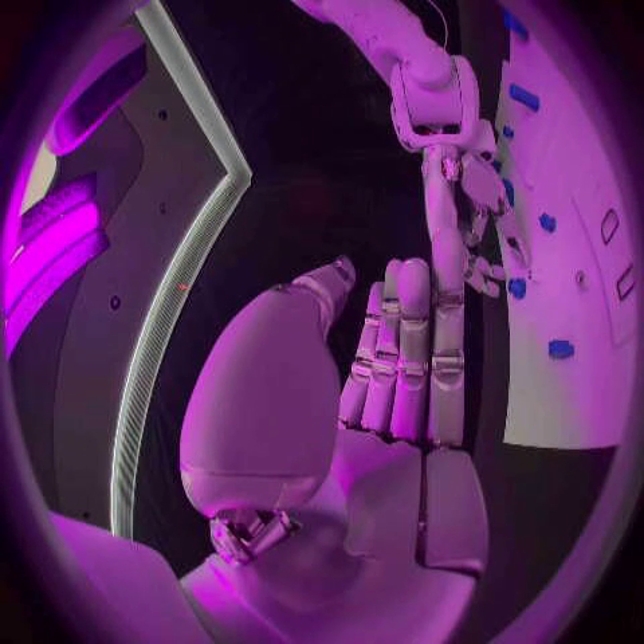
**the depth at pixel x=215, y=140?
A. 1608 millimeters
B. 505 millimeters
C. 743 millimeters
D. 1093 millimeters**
D. 1093 millimeters

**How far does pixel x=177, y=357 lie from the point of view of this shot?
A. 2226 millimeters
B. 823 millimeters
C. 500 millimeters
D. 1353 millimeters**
B. 823 millimeters

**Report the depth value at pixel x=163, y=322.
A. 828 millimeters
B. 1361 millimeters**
A. 828 millimeters

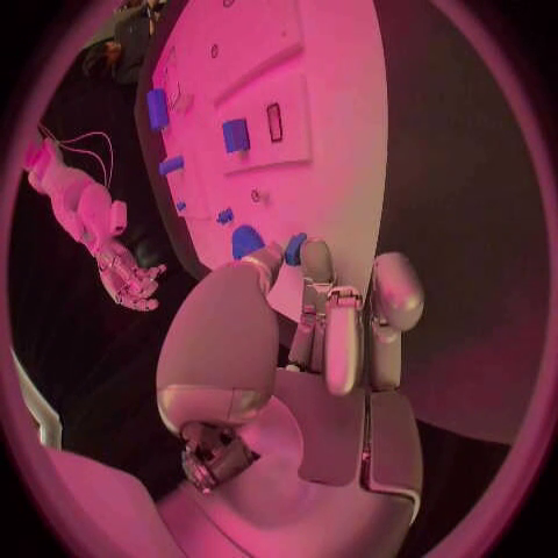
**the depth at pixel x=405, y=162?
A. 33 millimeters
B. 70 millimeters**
B. 70 millimeters

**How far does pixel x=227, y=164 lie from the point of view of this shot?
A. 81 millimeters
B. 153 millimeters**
B. 153 millimeters

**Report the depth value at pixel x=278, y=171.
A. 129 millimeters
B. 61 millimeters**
A. 129 millimeters

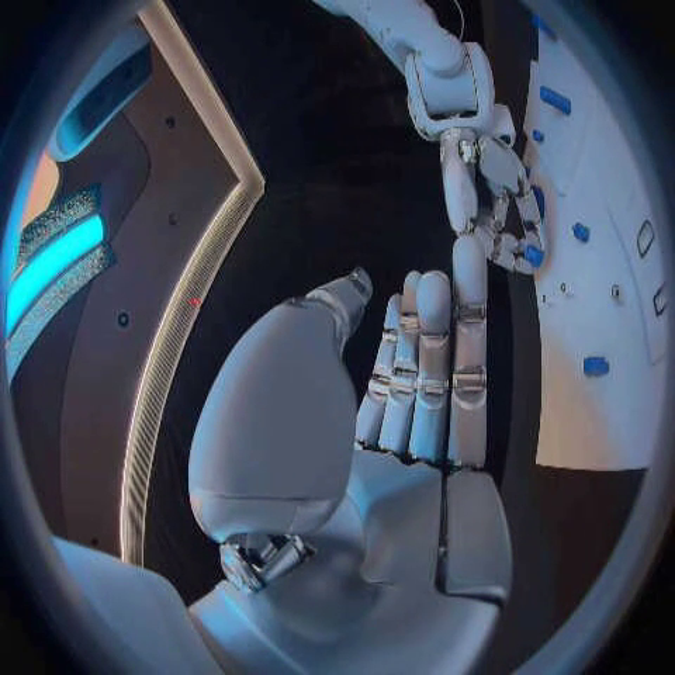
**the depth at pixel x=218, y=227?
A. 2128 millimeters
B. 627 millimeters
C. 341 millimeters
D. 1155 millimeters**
D. 1155 millimeters

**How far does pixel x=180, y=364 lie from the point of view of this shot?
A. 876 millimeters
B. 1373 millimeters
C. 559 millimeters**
A. 876 millimeters

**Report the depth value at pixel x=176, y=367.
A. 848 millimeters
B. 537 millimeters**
A. 848 millimeters

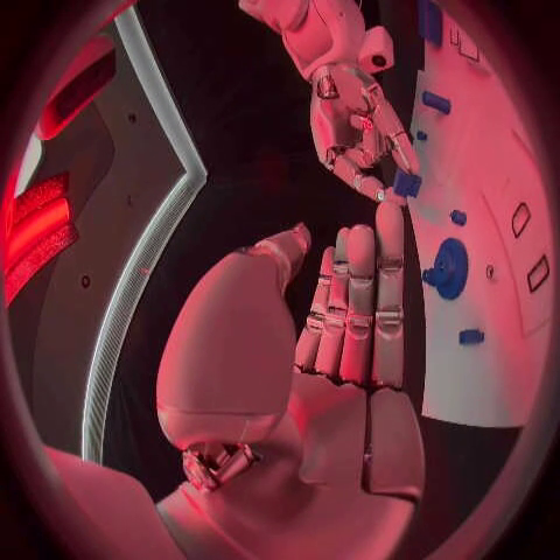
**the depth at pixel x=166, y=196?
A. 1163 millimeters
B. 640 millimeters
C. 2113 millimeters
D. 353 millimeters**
A. 1163 millimeters

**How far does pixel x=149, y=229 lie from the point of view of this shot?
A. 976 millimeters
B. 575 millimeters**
A. 976 millimeters

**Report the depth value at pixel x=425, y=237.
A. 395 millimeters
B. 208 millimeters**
B. 208 millimeters

